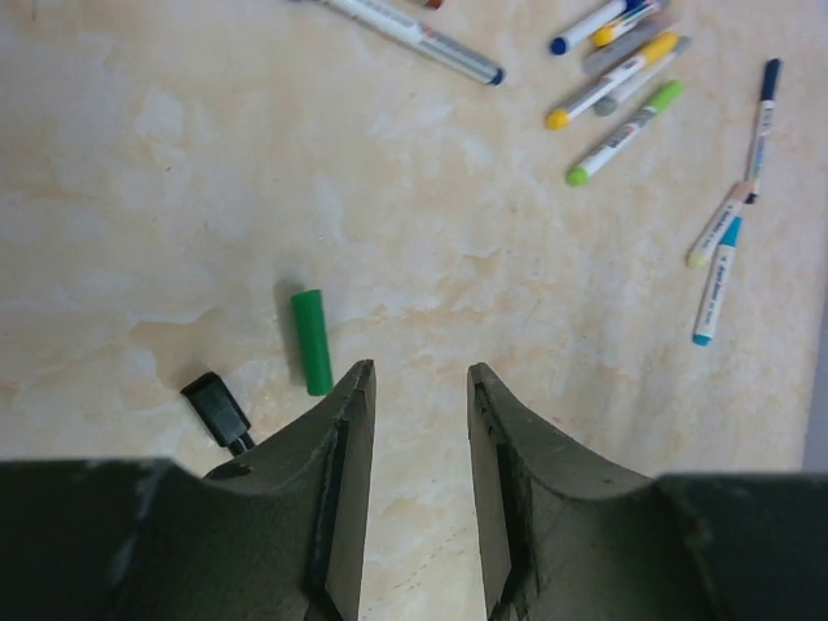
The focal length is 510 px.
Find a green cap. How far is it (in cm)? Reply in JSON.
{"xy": [663, 97], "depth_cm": 34.9}
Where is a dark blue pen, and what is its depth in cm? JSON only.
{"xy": [774, 65], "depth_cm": 47.5}
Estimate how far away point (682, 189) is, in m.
0.395
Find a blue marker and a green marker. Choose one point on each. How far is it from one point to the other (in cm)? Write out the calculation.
Blue marker: pixel (726, 252), depth: about 43.5 cm
Green marker: pixel (593, 162), depth: about 30.3 cm
Offset in the image plane: about 16.6 cm
Depth offset = 43.5 - 30.3 = 13.2 cm
Total distance = sqrt(offset in the image plane^2 + depth offset^2) = sqrt(16.6^2 + 13.2^2) = 21.2 cm
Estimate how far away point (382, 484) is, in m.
0.235
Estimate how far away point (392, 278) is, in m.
0.230
